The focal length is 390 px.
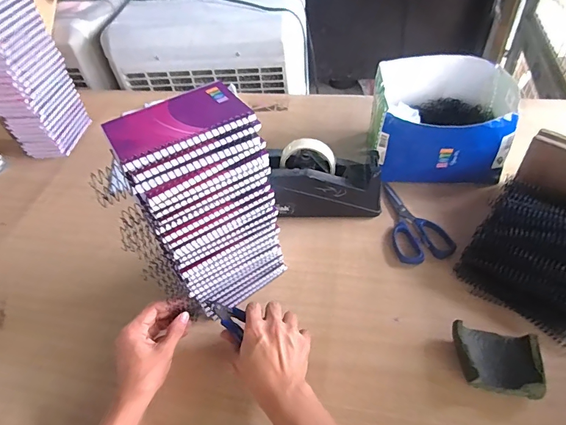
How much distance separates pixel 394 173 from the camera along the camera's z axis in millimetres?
681

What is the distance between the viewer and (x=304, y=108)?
0.919 meters

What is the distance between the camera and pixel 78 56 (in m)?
1.078

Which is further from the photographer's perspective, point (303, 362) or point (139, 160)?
point (303, 362)

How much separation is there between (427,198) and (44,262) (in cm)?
65.8

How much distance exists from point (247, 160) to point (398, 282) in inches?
11.78

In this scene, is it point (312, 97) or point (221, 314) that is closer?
point (221, 314)

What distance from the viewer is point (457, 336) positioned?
1.507 ft

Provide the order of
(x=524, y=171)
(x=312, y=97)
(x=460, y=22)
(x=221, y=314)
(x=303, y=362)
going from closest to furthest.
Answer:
(x=303, y=362), (x=221, y=314), (x=524, y=171), (x=312, y=97), (x=460, y=22)

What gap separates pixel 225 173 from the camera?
0.390m

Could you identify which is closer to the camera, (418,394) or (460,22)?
(418,394)

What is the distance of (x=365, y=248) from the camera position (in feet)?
1.960

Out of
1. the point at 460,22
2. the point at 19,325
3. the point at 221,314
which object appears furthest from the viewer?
the point at 460,22

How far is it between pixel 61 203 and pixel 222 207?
480 millimetres

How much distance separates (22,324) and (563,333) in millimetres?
743

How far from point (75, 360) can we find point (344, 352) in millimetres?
360

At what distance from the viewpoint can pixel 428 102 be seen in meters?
0.777

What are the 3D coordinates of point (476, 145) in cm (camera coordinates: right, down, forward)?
(29.6, -10.1, 59.6)

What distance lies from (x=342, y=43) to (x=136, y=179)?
2.434 meters

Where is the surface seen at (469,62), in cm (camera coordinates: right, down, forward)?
(34.4, -27.3, 72.3)

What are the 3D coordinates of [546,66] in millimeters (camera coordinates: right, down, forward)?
(923, -504, 1371)

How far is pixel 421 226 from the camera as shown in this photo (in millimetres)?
614

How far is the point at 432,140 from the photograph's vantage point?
60.4 cm
